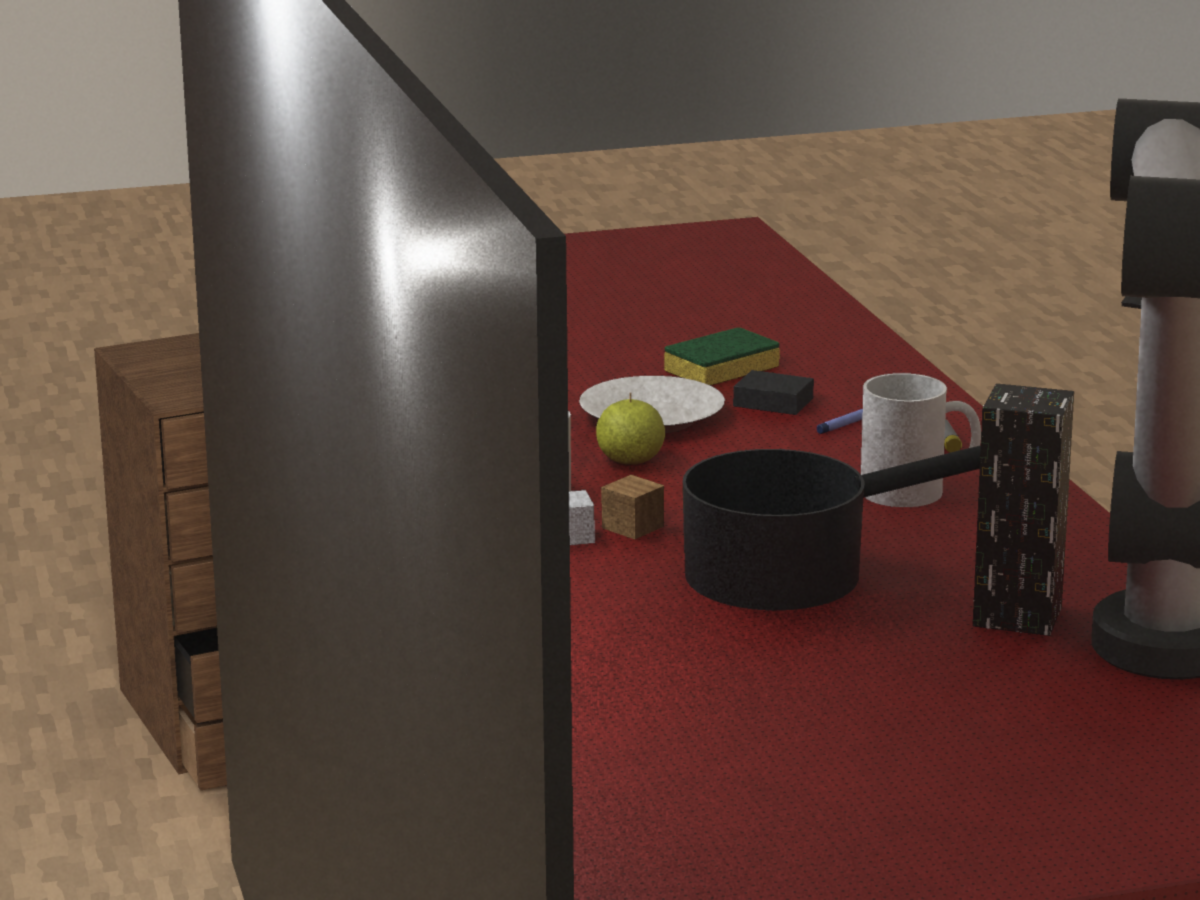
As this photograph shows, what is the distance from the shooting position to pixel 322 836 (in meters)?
2.985

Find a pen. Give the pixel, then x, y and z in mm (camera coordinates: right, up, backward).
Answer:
[840, 422], at (259, 30, -2996)

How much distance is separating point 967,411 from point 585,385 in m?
0.518

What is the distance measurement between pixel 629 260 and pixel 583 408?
60.9 cm

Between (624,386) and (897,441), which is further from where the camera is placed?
(624,386)

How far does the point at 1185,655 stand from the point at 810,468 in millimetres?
435

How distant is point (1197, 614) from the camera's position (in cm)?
242.8

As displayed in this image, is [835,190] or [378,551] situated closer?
[378,551]

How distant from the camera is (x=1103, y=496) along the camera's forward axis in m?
5.133

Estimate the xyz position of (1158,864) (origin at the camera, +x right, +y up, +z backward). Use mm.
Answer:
(425, -316, -2119)

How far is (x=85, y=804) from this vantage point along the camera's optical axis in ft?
13.291

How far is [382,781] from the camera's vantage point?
256.3 centimetres

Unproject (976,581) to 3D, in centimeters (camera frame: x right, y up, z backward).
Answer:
(33.9, -11.8, -250.6)

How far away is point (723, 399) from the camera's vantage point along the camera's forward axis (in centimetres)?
302.5

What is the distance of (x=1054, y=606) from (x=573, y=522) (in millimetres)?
480

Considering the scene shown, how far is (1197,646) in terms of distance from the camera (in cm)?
240.6

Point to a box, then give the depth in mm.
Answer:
(1022, 508), 2468 mm

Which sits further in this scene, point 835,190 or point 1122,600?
point 835,190

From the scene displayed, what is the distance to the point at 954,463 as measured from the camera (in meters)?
2.615
